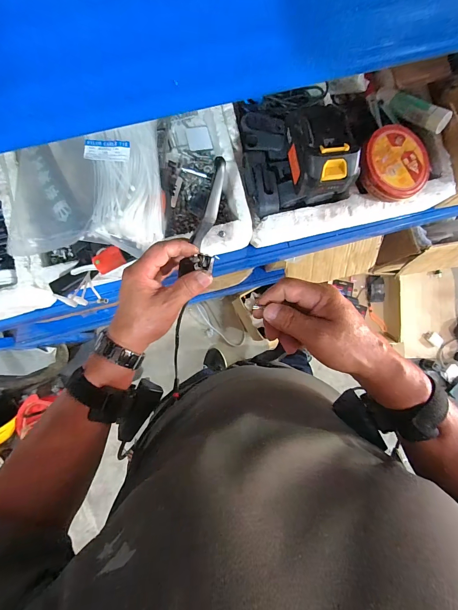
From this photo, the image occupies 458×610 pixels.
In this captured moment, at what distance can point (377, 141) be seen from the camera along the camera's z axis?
403 millimetres

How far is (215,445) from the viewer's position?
24.7 centimetres

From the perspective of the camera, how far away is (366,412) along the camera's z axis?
0.314 metres

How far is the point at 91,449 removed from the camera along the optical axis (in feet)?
1.040

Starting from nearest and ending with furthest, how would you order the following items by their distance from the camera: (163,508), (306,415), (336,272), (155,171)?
(163,508) < (306,415) < (155,171) < (336,272)

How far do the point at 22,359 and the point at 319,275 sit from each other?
35.52 inches

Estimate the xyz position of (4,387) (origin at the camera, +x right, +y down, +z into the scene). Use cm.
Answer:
(-89.0, 32.7, 118.0)

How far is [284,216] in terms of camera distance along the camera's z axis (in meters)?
0.427

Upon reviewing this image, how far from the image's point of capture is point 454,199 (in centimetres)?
47.1

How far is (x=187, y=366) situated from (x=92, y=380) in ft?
3.359

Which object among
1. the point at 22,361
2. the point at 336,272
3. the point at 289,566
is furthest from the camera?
the point at 22,361

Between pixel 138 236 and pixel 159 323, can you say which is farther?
pixel 138 236

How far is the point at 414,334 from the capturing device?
134.7 cm

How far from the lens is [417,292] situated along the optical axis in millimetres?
1353

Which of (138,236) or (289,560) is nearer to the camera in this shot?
(289,560)

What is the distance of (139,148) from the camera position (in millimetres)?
427

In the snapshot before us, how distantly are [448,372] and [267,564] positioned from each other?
148.5 cm

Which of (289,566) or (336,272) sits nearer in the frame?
(289,566)

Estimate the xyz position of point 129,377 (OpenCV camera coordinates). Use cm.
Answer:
(-11.1, 8.2, 33.4)

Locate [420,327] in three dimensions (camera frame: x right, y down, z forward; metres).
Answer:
(0.864, 0.104, 1.345)

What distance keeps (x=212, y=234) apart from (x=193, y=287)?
121 mm

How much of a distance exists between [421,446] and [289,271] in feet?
1.370

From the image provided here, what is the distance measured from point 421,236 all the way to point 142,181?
570 mm
